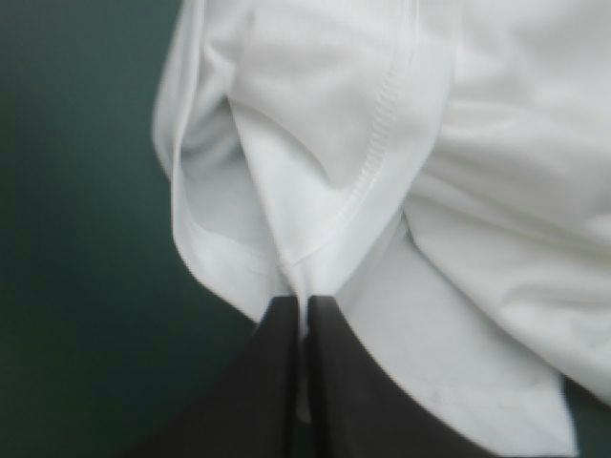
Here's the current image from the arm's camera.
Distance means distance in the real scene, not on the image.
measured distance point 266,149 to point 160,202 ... 2.1 in
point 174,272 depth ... 7.4 in
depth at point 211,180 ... 7.1 in
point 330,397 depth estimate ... 2.9 in
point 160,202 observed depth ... 7.7 in
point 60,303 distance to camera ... 7.3 in
